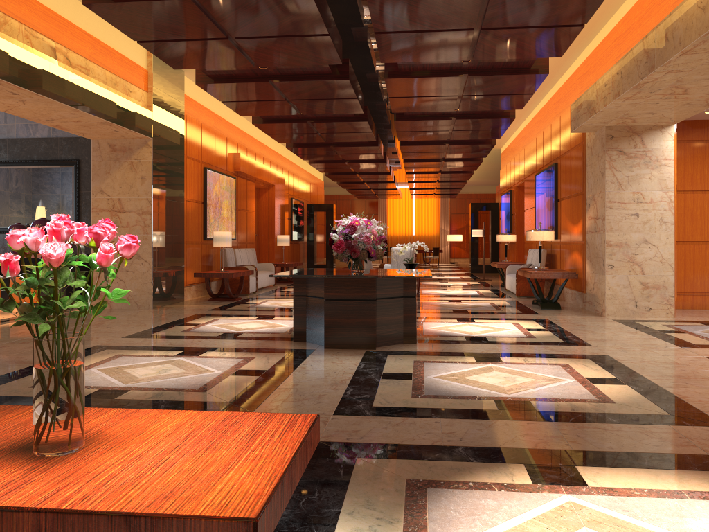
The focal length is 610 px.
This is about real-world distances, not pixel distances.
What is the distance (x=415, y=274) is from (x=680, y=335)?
3346mm

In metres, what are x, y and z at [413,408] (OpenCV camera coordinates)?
(0.37, 1.07, 3.93)

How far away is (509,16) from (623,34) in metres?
2.77

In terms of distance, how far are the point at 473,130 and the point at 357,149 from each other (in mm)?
3381

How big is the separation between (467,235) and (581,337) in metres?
26.7

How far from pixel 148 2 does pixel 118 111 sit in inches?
134

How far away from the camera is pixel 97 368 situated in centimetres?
519

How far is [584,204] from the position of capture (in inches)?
386

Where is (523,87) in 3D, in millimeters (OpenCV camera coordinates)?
(2420, -2198, 8770)

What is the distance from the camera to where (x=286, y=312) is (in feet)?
30.7

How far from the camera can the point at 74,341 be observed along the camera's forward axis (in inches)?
59.8

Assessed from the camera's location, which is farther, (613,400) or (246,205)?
(246,205)

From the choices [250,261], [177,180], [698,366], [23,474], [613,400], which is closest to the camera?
[23,474]

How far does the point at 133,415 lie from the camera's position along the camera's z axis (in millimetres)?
1860

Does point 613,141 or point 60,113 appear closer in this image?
point 60,113

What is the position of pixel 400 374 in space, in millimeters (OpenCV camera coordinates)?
(371, 1070, 4942)

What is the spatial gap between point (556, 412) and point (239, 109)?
7802 millimetres

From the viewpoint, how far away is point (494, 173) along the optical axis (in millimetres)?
27427

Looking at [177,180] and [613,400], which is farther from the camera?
[177,180]

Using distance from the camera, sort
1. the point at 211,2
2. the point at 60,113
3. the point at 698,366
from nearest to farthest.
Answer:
the point at 698,366 < the point at 211,2 < the point at 60,113

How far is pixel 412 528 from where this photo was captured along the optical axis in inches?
89.3

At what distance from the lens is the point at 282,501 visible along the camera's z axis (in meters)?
1.37

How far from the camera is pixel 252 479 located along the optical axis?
1357 millimetres
